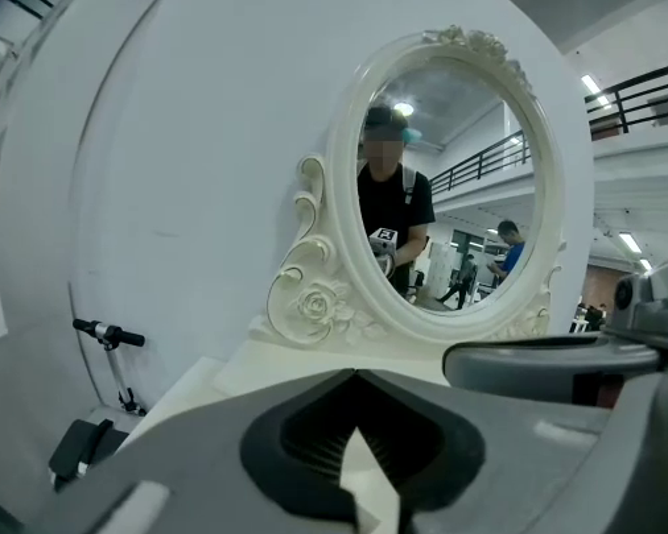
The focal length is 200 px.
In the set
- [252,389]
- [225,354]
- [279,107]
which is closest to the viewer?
[252,389]

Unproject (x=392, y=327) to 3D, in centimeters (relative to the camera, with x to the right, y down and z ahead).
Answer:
(10.2, 10.7, 33.2)

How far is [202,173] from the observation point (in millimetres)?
324

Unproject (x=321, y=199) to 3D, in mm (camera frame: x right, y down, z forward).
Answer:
(-20, -102, 295)

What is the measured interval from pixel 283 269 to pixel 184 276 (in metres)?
0.221

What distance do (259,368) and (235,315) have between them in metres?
0.132

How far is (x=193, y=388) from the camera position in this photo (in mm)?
282

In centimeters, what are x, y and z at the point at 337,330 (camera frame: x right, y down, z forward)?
(0.5, 10.9, 33.3)

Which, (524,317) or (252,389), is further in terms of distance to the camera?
(524,317)

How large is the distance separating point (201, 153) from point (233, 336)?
361mm

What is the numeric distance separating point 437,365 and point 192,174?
60.5 cm

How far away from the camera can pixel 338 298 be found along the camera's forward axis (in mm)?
323

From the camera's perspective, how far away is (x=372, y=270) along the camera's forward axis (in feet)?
1.001

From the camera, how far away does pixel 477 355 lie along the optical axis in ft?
0.261

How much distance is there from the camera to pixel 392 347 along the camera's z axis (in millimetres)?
341

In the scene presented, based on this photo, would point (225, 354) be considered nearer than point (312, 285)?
No

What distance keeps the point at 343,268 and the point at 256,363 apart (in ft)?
0.661

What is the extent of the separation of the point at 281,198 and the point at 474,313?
43.3 centimetres

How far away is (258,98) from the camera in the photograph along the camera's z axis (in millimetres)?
304

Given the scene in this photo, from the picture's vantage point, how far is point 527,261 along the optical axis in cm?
33.1

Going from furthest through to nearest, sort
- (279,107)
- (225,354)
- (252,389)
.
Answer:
(225,354) > (279,107) > (252,389)

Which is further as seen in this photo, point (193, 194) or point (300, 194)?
point (193, 194)

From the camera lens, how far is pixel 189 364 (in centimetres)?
37.4
